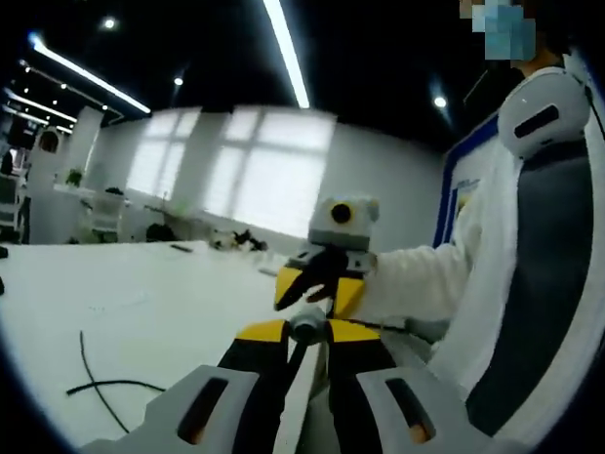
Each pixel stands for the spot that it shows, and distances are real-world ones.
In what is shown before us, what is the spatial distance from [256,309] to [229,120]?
2.914m

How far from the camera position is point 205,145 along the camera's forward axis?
2767 millimetres

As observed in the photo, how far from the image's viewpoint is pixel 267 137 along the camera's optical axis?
2.633 metres

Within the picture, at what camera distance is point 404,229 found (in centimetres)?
235.5

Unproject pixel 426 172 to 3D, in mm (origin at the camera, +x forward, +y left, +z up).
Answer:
(2310, -1644, 724)

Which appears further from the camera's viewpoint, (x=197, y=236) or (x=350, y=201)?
(x=197, y=236)

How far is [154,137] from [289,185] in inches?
117.01

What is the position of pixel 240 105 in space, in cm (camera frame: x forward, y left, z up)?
(270.6, 96.5, 187.4)

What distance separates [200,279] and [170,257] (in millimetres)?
324

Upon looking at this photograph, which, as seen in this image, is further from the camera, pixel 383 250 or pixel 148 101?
pixel 148 101

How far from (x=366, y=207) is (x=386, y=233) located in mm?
2352

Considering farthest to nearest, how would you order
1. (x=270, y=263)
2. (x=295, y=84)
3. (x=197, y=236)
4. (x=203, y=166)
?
(x=203, y=166) > (x=197, y=236) > (x=295, y=84) > (x=270, y=263)

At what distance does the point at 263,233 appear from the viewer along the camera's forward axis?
8.601ft

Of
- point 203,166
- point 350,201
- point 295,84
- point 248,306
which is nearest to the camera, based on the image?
point 350,201

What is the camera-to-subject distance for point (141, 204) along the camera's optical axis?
115.06 inches

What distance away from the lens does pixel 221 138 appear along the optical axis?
2.731 metres

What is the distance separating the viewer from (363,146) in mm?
2447

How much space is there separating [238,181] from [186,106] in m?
1.994

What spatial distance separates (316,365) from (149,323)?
49.2 centimetres

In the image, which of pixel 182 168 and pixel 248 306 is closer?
pixel 248 306

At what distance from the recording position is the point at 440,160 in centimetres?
227.2

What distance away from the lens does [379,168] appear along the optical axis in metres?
2.414

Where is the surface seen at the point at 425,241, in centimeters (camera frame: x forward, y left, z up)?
(230.6, -158.0, -18.8)
